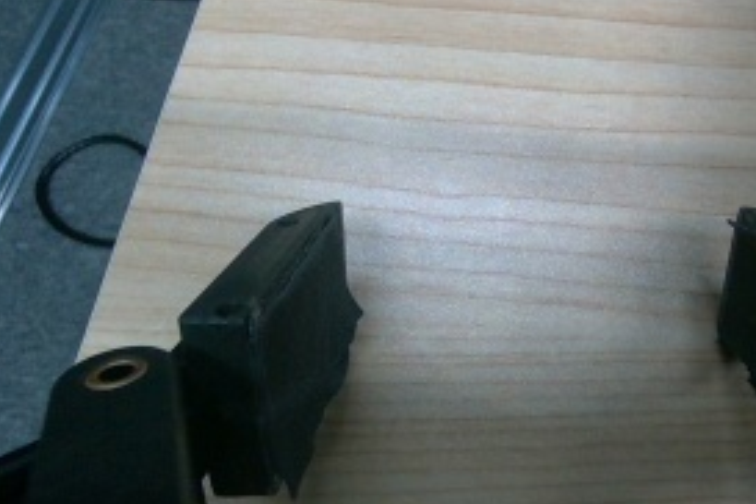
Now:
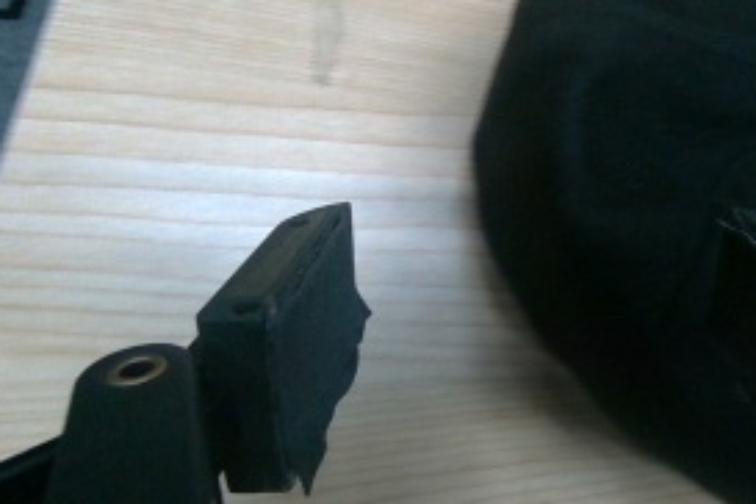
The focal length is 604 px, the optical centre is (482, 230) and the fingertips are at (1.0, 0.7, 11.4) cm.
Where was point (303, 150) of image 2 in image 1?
[550, 30]
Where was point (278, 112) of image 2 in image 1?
out of view
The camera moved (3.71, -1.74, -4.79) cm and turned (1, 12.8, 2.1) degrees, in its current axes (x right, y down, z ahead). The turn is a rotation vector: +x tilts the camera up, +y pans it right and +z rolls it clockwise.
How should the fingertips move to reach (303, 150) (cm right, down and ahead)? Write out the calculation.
In image 1: (550, 30)
Lens distortion: small
With the camera's turn undone = (550, 30) rotated by (-1, -12.8, -2.1) degrees = (407, 42)
Disparity in y = 42 − 150 = -108 px
Pixels from centre = 42 − 230 = -188 px
Depth = (focal length × move down − pixels from centre × move ahead) ÷ disparity = (604 × (-1.74) − (-188) × (-4.79)) ÷ (-108) = (-1050.96 − 900.52) ÷ (-108) = -1951.48 ÷ (-108) = 18.1 cm
Right of the camera = (x − centre x) × depth ÷ focal length = (303 − 482) × 18.1 ÷ 604 = -5.4 cm
Down from the camera = (y − centre y) × depth ÷ focal length = (150 − 230) × 18.1 ÷ 604 = -2.4 cm
Offset = (right, down, depth) − fingertips = (-5.4, -2.4, 18.1) − (1.0, 0.7, 11.4) = (-6.4, -3.1, 6.7) cm
Between the fingers? no
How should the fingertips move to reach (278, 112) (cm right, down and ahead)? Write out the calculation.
In image 1: out of view, so can't triangulate
Estimated depth ≈ 18.3 cm
Right of the camera = (x − centre x) × depth ÷ focal length = (278 − 482) × 18.3 ÷ 604 = -6.2 cm
Down from the camera = (y − centre y) × depth ÷ focal length = (112 − 230) × 18.3 ÷ 604 = -3.6 cm
Offset = (right, down, depth) − fingertips = (-6.2, -3.6, 18.3) − (1.0, 0.7, 11.4) = (-7.2, -4.3, 6.9) cm
Between the fingers? no
